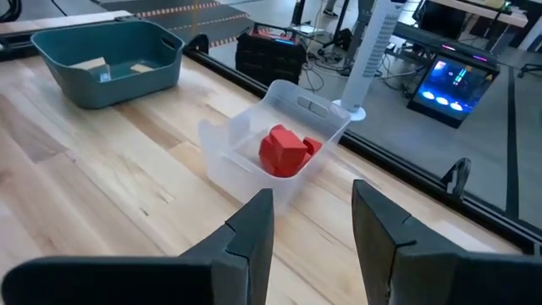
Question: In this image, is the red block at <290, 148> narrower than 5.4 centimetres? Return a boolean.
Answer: True

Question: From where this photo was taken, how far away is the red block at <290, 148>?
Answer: 323 millimetres.

